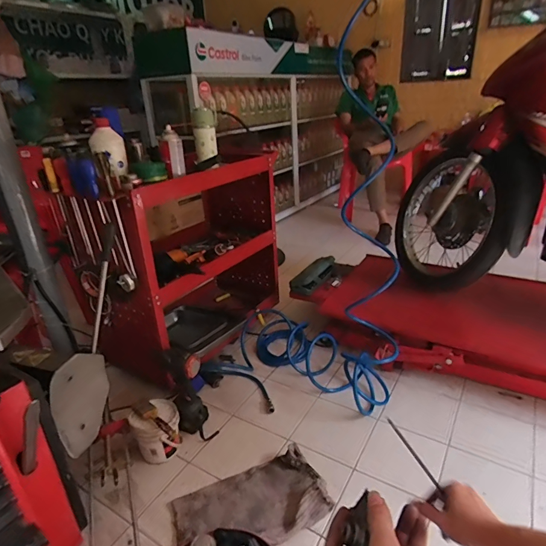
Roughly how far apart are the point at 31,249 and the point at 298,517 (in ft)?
3.393

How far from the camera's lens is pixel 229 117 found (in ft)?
6.587

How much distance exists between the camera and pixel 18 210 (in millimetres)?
1136

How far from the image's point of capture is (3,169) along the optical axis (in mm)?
1090

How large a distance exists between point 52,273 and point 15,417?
2.082 ft

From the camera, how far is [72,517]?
81.2 cm

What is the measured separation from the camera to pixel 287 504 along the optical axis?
92.2 cm

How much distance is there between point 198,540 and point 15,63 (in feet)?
8.704

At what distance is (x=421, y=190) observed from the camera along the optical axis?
1.643 meters

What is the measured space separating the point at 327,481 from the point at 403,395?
35.7 cm

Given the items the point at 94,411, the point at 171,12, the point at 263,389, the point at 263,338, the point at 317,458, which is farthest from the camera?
the point at 171,12

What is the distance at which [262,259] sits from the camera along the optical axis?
1.664 metres

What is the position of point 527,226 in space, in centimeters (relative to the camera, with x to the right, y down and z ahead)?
(77.9, -14.3, 120.6)

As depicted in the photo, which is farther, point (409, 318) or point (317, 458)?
point (409, 318)

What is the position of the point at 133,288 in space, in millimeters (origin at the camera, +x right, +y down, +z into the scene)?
(-395, 45, 1115)

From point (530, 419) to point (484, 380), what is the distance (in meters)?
0.171

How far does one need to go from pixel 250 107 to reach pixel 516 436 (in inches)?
85.05

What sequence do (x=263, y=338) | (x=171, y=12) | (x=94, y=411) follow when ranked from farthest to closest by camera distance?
1. (x=171, y=12)
2. (x=263, y=338)
3. (x=94, y=411)

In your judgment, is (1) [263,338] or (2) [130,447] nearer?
(2) [130,447]

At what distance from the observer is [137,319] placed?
1.182 meters

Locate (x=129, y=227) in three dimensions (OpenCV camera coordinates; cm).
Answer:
(-37.8, -12.0, 104.1)

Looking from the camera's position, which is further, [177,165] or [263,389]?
[263,389]

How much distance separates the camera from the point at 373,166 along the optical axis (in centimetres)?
251.2
